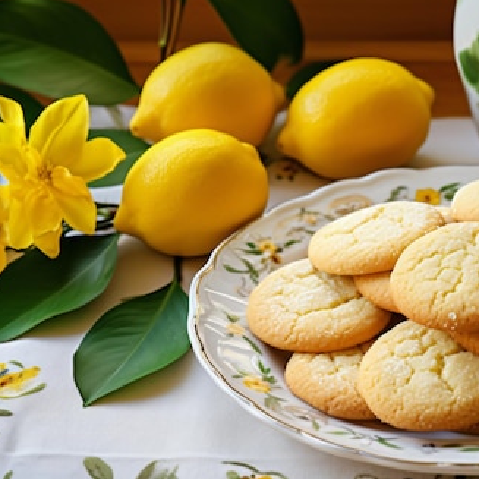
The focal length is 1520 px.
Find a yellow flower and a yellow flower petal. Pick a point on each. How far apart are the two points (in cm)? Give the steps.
Yellow flower: pixel (47, 169), depth ≈ 70.2 cm
Yellow flower petal: pixel (62, 131), depth ≈ 70.7 cm
Difference in the image plane ≈ 1.9 cm
Depth difference = 70.7 − 70.2 = 0.5 cm
Total distance = √(difference in the image plane² + depth difference²) = √(1.9² + 0.5²) = 2.0 cm
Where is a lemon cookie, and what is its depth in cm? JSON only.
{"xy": [429, 381], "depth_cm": 60.5}
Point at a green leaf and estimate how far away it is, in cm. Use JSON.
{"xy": [44, 49], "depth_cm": 82.8}
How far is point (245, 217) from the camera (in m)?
0.734
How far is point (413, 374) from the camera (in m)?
0.608
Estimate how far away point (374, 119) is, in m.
0.778
